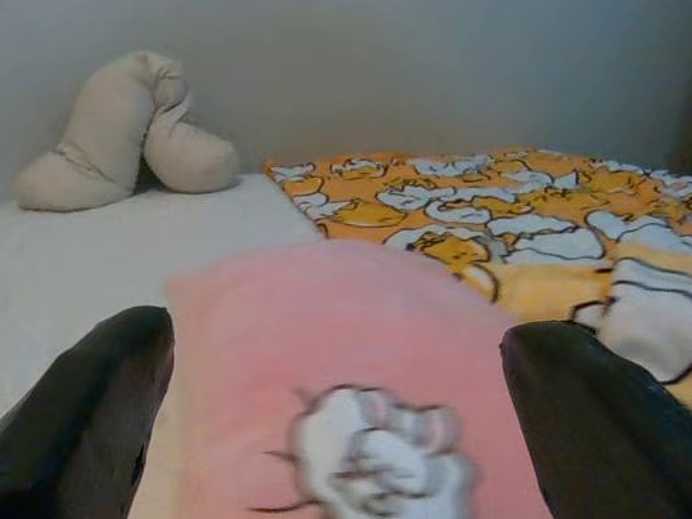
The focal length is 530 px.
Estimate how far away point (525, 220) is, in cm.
85.4
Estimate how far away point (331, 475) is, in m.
0.209
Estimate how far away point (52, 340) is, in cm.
56.8
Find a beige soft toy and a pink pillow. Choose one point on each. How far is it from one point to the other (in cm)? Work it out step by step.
Beige soft toy: pixel (133, 104), depth ≈ 107.6 cm
Pink pillow: pixel (359, 462), depth ≈ 21.2 cm
Offset in the image plane ≈ 57.3 cm
Depth offset = 107.6 − 21.2 = 86.4 cm
Straight-line distance = √(offset in the image plane² + depth offset²) = √(57.3² + 86.4²) = 103.7 cm
